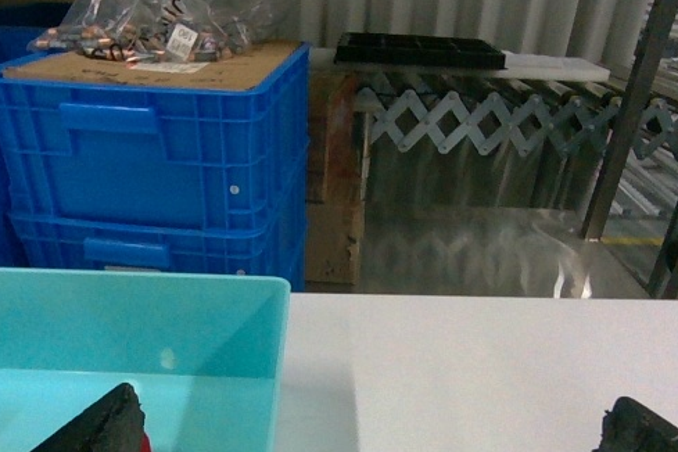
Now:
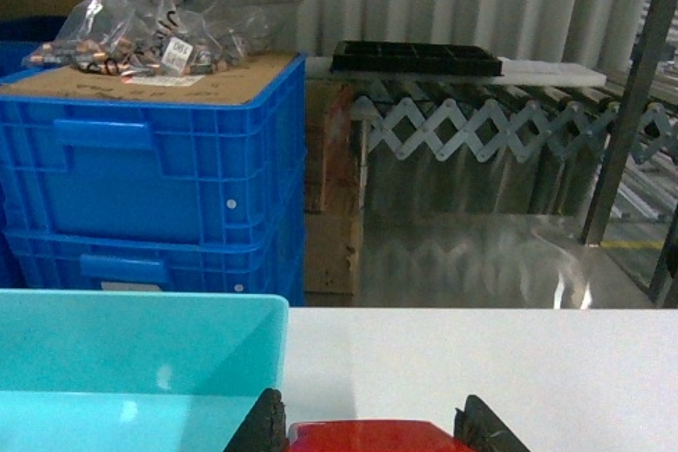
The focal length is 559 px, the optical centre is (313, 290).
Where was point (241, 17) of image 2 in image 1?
[246, 5]
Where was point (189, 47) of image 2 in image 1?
[194, 34]
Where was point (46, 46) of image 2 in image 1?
[51, 31]
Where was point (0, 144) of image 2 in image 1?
[6, 127]
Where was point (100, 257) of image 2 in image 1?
[104, 241]
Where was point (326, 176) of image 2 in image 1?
[328, 166]
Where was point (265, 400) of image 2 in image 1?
on the gripper
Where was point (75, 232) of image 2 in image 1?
[79, 216]
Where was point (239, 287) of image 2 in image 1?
[241, 272]
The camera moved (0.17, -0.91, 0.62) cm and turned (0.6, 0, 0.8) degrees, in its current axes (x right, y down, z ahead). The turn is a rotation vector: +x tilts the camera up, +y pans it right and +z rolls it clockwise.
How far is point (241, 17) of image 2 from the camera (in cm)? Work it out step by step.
In image 1: (246, 5)
Lens distortion: small
Without the rotation = (246, 5) rotated by (-0.6, 0, -0.8) degrees = (242, 13)
Disparity in y = 13 − 17 = -4 px, too small to triangulate
Depth by eye ≈ 83.5 cm
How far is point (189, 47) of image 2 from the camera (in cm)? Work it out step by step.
In image 1: (194, 34)
Lens distortion: small
Without the rotation = (194, 34) rotated by (-0.6, 0, -0.8) degrees = (191, 43)
Disparity in y = 43 − 47 = -4 px, too small to triangulate
Depth by eye ≈ 75.7 cm
